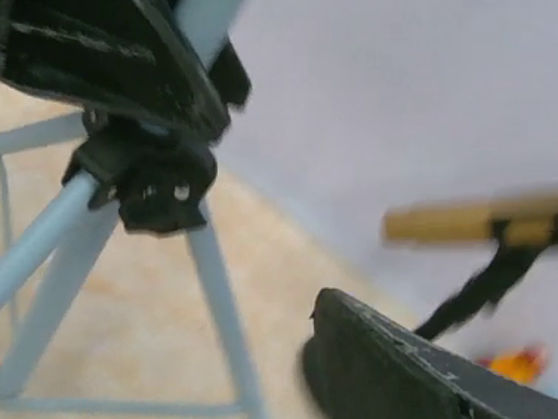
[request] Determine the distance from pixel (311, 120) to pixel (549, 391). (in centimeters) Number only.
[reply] 37.3
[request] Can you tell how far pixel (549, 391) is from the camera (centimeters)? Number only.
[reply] 72.2
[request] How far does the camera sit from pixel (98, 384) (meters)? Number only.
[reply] 0.448
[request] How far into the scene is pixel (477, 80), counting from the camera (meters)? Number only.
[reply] 0.618
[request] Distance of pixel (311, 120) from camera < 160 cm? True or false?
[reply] true
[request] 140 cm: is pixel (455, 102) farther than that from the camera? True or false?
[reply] false
